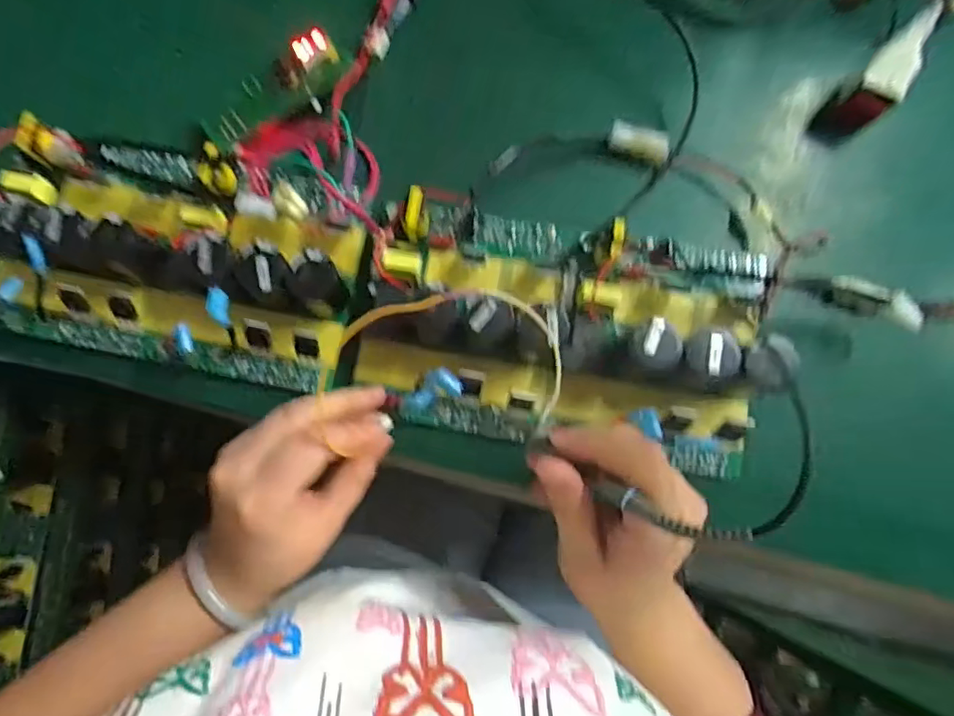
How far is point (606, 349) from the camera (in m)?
0.317
